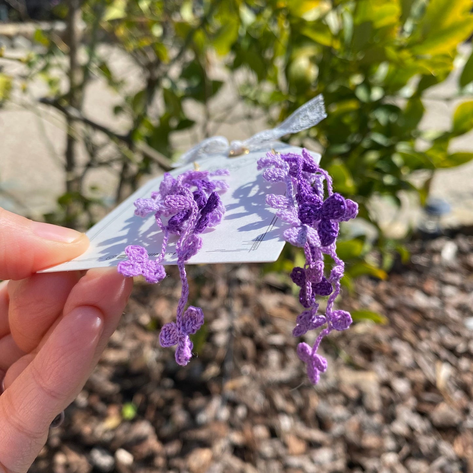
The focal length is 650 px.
Prompt: Whats the length of the crochet earring near (314, 243)
Measure in m. Reply in plain English.
Response: 0.067 m end to end.

